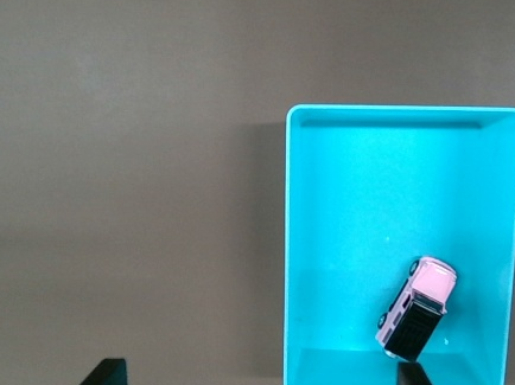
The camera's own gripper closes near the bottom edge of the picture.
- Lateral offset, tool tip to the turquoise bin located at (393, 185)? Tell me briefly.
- 13 cm right or so.
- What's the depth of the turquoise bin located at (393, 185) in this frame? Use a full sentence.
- The camera is 57 cm from the turquoise bin located at (393, 185).
